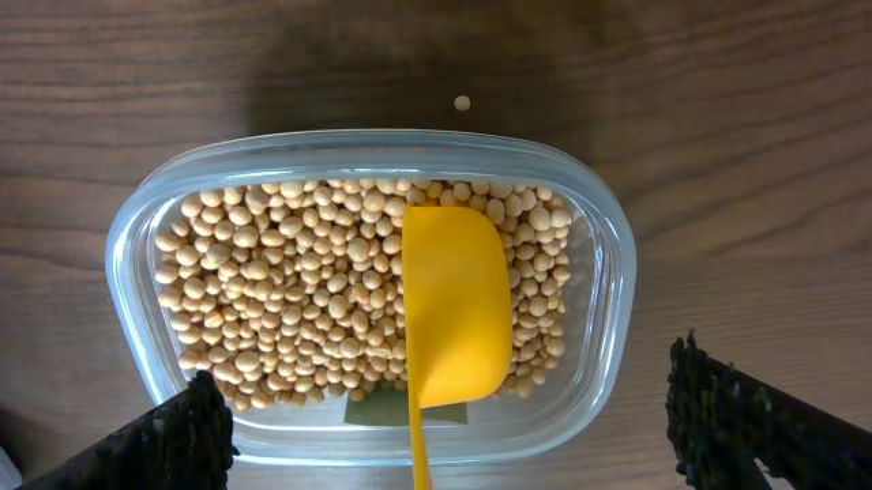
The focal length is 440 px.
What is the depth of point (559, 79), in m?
0.177
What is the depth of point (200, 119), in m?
0.182
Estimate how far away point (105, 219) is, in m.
0.201
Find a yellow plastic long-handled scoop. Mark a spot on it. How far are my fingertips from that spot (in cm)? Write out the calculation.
Where the fingertips would meet: at (431, 405), depth ~ 9.5 cm
Yellow plastic long-handled scoop: at (455, 274), depth ~ 13.3 cm
Ahead = object depth - fingertip depth = 13.3 - 9.5 = 3.8 cm
Right of the fingertips ~ 0.7 cm
Down from the fingertips ~ -2.5 cm
Distance = sqrt(ahead**2 + right**2 + down**2) = sqrt(3.8**2 + 0.7**2 + (-2.5)**2) = 4.6 cm
